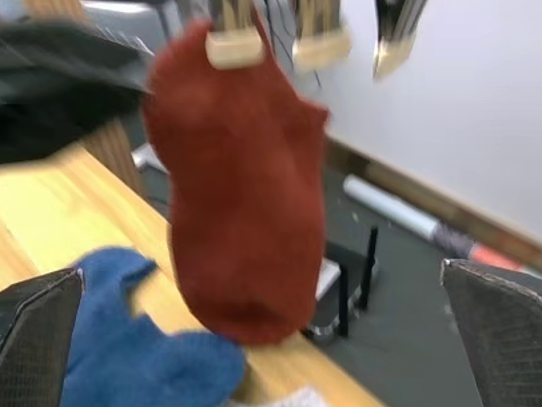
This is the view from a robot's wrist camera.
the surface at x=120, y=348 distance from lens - 30.7 centimetres
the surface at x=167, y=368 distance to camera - 29.1 centimetres
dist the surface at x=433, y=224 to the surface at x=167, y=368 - 112.5 centimetres
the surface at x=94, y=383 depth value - 29.0 centimetres
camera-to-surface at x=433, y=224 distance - 132.0 centimetres
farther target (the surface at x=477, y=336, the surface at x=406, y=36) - the surface at x=406, y=36
